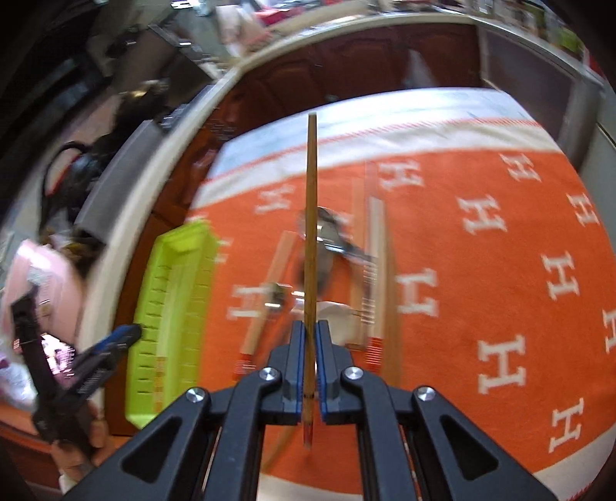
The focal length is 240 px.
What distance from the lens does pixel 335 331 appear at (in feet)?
0.64

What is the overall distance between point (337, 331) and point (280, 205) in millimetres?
192

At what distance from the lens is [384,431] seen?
0.166 ft

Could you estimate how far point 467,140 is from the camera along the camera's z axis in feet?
0.77

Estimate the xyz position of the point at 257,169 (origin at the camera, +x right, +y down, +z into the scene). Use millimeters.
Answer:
(-90, -168, 382)

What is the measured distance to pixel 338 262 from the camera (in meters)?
0.24

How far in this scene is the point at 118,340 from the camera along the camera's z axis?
17.0 centimetres

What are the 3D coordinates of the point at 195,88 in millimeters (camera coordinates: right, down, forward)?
(-506, -787, 733)

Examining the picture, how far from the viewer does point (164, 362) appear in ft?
0.91

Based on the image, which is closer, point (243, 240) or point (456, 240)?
point (456, 240)

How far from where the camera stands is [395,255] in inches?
8.55

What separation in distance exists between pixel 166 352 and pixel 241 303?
155 millimetres

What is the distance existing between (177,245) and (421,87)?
3.621 feet

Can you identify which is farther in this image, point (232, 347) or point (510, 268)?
point (232, 347)

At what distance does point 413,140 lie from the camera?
27.1 cm

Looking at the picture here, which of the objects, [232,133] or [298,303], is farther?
[232,133]

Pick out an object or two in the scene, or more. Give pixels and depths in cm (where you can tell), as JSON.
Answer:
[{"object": "orange cloth", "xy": [481, 216], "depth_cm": 19.2}, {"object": "wooden chopstick", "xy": [309, 232]}]

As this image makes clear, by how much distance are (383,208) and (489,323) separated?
16.1cm
